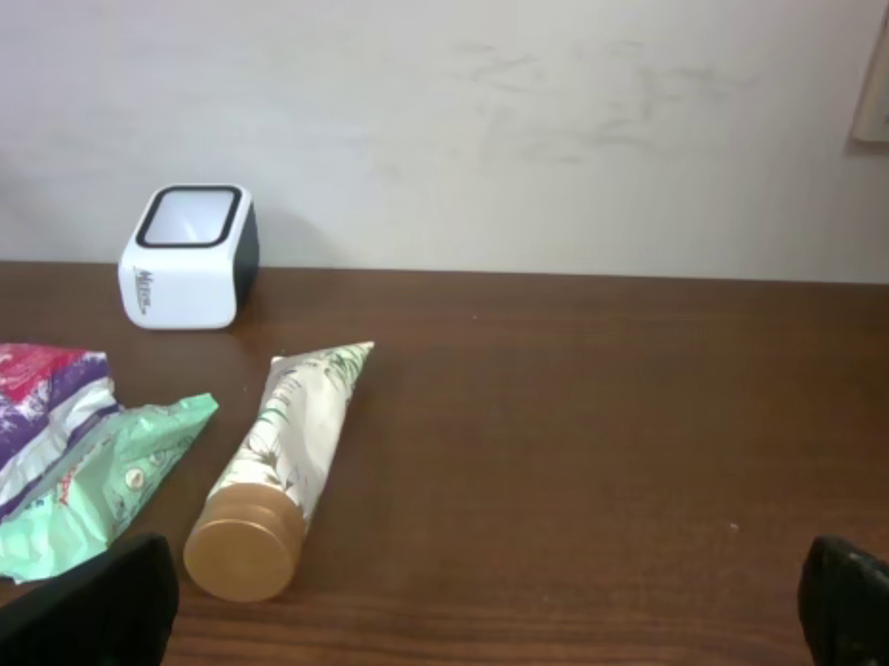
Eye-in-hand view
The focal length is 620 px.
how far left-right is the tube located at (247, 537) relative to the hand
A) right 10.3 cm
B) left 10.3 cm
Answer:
B
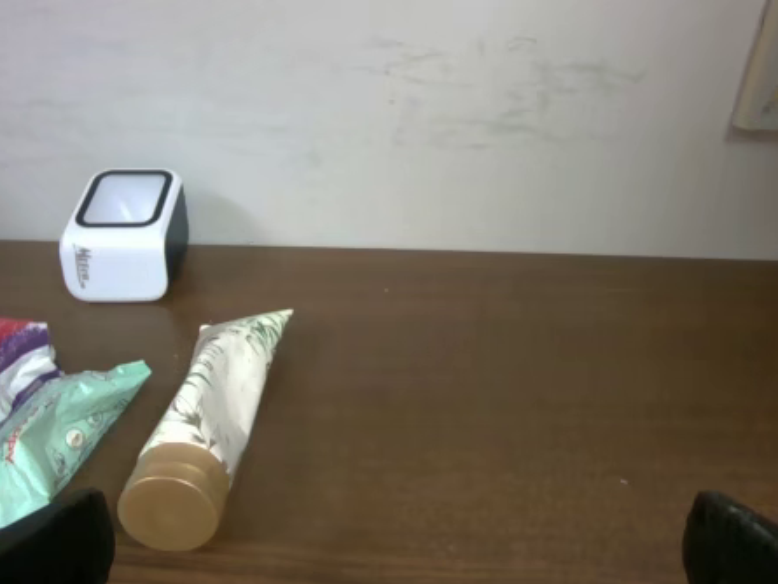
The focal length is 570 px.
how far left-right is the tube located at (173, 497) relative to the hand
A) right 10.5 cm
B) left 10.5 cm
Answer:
B
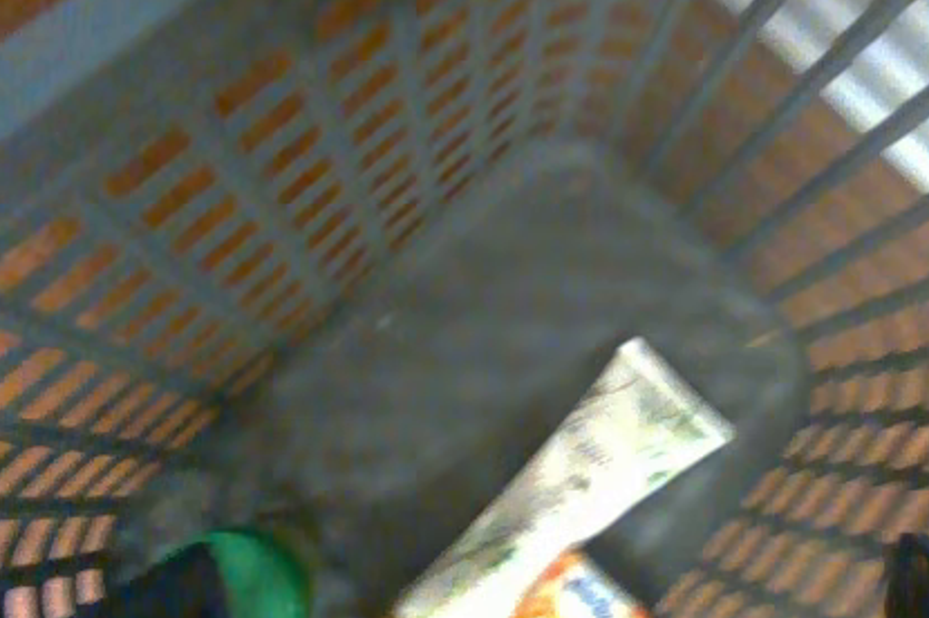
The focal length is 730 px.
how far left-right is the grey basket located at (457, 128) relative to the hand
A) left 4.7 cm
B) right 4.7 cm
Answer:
A
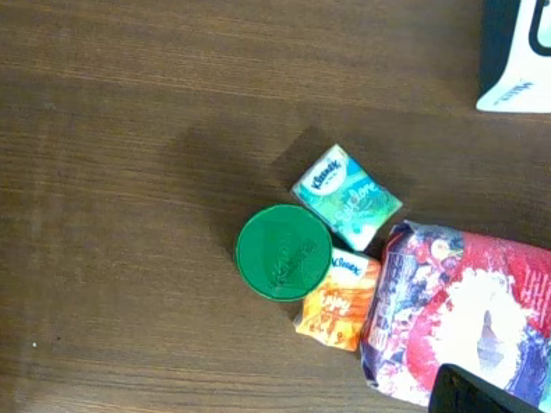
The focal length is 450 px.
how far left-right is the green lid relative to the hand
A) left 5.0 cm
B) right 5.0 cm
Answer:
B
